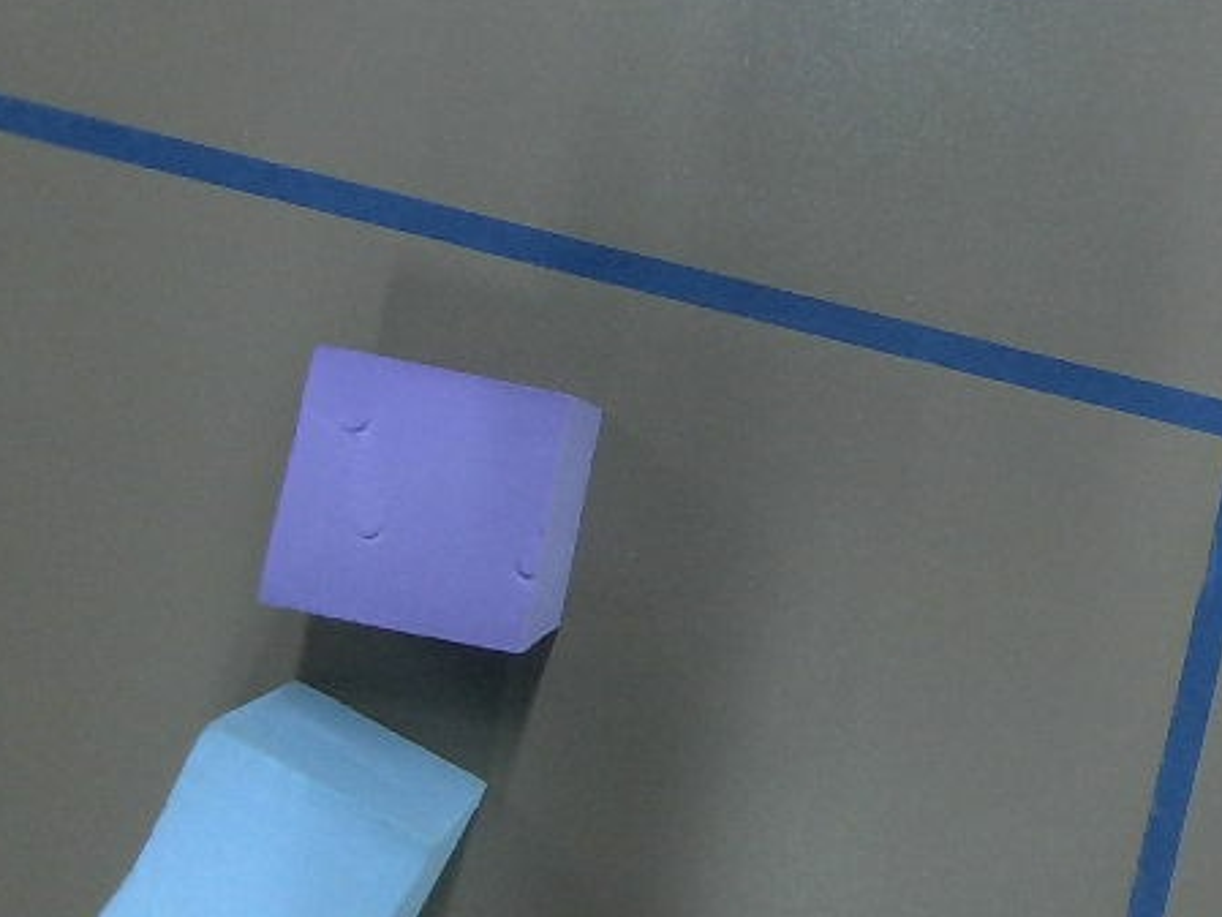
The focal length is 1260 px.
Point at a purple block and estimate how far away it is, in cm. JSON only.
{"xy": [431, 534], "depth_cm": 28.6}
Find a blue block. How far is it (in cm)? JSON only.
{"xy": [281, 872], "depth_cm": 27.6}
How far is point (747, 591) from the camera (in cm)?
34.7
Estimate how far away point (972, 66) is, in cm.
35.8
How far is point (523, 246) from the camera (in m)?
0.351
